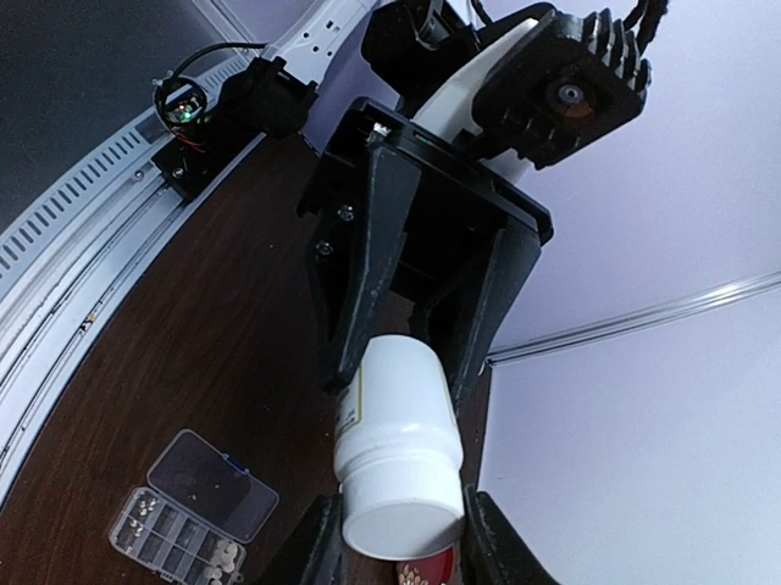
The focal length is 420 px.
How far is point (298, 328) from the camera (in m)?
0.505
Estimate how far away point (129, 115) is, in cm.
36.5
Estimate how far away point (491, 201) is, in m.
0.147
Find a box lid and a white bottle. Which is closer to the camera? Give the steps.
Box lid: pixel (193, 474), depth: about 33.5 cm
White bottle: pixel (399, 453), depth: about 8.5 cm
Depths: 8.5 < 33.5
Closer: white bottle
